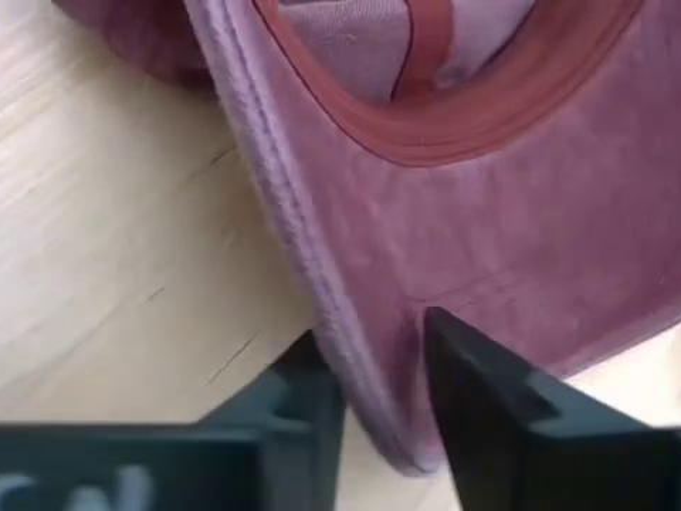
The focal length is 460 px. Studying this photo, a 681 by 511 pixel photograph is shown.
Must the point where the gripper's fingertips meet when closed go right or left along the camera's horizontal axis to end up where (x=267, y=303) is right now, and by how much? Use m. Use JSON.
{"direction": "left", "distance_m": 0.029}

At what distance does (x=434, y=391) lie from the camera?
0.093 metres

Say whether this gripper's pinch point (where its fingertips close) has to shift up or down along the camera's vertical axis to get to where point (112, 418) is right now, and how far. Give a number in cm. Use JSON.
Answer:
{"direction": "down", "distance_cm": 2.2}

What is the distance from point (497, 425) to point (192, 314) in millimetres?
86

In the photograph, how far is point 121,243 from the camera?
0.121m

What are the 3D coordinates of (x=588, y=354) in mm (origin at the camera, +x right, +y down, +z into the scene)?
(74, 30, 140)

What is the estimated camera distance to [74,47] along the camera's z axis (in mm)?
124

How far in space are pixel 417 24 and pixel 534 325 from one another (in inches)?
3.63

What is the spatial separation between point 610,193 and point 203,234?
12.4 cm

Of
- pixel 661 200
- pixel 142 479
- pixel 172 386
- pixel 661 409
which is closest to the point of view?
pixel 142 479

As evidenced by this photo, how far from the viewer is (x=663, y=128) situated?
0.141m

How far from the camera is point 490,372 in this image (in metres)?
0.072

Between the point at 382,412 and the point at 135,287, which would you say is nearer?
the point at 382,412

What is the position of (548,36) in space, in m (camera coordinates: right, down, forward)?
(0.063, -0.067, 0.141)

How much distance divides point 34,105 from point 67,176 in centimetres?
2.0

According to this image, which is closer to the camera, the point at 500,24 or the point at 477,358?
the point at 477,358

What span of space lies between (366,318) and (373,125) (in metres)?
0.060

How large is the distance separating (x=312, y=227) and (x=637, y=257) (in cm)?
11.8

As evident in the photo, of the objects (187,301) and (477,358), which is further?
(187,301)

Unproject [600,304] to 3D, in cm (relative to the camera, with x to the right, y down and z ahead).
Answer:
(8.0, 1.5, 14.4)

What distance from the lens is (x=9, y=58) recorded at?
0.118 m

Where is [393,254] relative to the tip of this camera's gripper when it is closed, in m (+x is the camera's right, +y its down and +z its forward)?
(0.005, -0.019, 0.014)

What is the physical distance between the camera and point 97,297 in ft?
0.384

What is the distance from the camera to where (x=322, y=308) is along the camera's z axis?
82mm

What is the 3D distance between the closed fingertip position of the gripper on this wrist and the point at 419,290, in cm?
2.4

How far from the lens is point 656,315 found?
143mm

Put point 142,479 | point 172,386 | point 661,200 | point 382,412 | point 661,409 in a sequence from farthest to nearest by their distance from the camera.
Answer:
point 661,409 > point 661,200 > point 172,386 > point 382,412 > point 142,479
